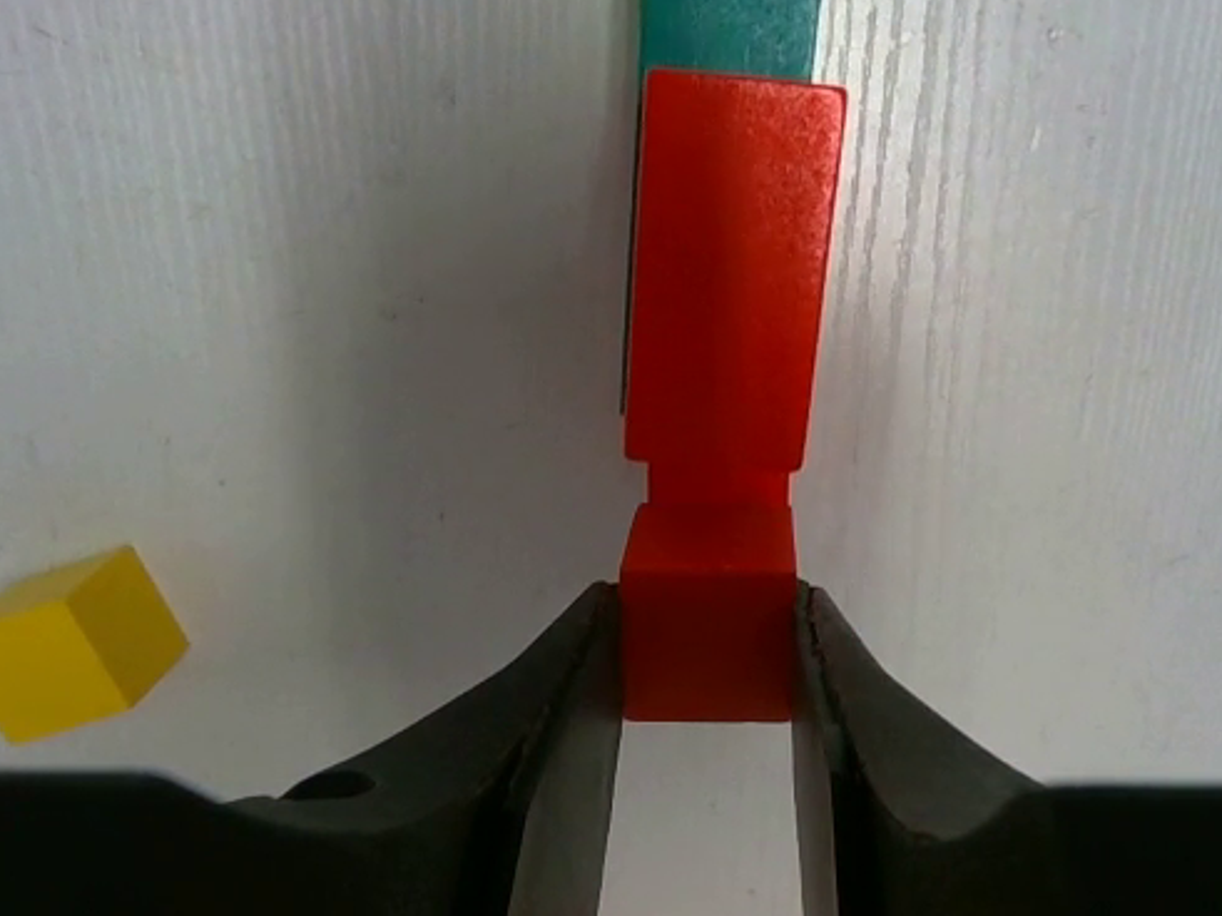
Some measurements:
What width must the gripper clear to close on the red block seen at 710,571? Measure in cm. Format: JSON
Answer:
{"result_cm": 2.3}
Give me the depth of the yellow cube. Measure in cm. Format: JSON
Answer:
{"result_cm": 17.6}
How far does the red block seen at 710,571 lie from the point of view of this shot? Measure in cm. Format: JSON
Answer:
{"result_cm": 13.0}
